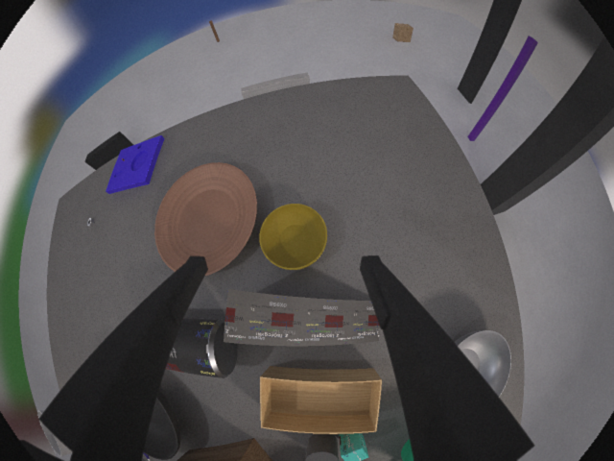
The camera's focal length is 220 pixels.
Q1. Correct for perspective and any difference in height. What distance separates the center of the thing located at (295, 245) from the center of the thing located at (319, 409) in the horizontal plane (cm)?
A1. 20.9

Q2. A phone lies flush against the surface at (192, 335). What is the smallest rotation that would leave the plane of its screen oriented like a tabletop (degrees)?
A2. 32

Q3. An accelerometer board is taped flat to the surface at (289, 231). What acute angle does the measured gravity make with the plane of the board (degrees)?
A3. 89

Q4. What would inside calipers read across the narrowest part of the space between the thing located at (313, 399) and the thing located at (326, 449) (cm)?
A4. 2.9

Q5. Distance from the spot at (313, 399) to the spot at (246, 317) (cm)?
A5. 15.3

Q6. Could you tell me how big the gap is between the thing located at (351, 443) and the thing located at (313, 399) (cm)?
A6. 1.7

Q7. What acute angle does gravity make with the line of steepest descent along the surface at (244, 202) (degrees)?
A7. 60

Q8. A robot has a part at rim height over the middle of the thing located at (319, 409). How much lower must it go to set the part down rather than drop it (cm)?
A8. 4.5

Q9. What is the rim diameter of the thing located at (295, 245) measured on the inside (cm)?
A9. 8.1

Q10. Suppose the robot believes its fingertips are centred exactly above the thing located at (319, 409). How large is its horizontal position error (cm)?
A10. 14.8

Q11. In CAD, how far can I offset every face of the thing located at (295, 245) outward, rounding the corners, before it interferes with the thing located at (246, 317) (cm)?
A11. 3.1

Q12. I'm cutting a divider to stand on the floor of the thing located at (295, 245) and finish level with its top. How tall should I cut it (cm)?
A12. 2.5

